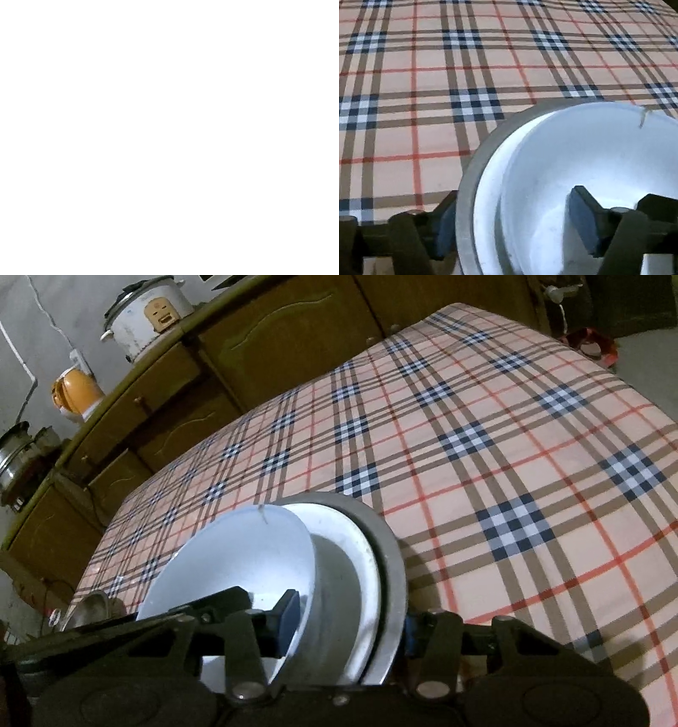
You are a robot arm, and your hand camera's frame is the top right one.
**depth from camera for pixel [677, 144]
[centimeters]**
16.4 centimeters

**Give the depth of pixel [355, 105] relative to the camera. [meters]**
0.237 meters

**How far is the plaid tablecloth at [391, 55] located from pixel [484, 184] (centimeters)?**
21.6 centimeters

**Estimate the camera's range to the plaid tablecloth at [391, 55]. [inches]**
11.2 inches

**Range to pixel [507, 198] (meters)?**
0.116 meters

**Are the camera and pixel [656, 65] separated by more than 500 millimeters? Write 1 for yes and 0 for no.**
0

